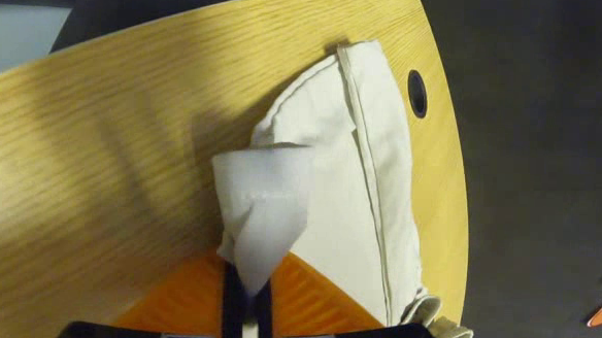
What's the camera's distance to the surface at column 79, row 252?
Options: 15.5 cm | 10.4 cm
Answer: 10.4 cm
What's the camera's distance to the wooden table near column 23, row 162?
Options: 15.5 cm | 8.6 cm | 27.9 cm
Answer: 8.6 cm
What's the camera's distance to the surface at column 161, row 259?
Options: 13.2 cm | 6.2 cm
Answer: 13.2 cm
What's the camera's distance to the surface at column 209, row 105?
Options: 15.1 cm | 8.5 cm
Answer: 15.1 cm
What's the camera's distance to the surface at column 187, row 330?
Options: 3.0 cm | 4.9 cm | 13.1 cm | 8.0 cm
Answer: 8.0 cm
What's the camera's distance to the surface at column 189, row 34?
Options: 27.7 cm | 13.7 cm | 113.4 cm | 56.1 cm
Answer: 13.7 cm
